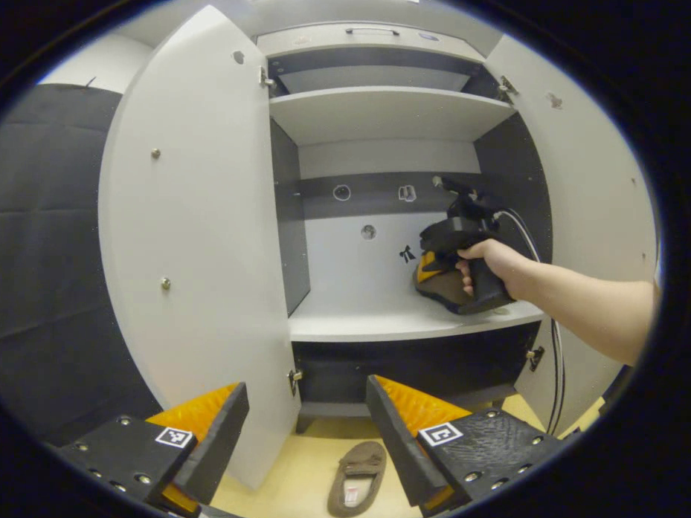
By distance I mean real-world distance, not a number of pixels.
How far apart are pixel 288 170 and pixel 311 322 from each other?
34.9 centimetres

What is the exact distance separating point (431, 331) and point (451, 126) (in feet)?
1.615

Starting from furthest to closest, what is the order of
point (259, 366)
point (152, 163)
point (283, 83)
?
point (283, 83) > point (259, 366) > point (152, 163)

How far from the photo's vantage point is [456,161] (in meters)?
0.545

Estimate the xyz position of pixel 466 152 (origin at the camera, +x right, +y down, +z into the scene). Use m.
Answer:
(0.351, -0.326, 0.536)

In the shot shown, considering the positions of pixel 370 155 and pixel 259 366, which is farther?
pixel 370 155

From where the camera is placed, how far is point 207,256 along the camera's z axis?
16.5 centimetres

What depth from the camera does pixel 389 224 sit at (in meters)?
0.586

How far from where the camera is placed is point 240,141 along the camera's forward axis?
21.7 cm

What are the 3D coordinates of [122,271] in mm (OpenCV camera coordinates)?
(-115, 7, 83)

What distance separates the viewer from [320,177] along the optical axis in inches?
22.58

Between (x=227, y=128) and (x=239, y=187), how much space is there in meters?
0.077

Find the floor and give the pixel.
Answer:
[300,477]

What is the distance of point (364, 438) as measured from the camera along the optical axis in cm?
41.3

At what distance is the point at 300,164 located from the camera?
56.7cm

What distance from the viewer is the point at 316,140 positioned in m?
0.518

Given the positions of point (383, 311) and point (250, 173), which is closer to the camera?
point (250, 173)

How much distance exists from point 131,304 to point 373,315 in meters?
0.380
